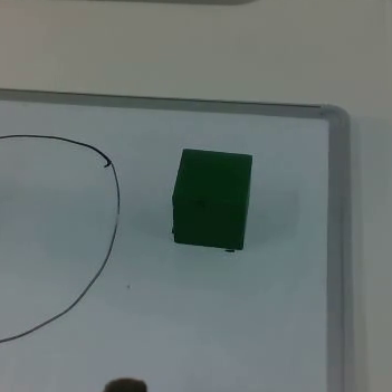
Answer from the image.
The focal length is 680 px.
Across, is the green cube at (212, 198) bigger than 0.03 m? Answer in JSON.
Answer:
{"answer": true}
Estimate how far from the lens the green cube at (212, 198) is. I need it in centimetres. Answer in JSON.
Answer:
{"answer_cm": 44.5}
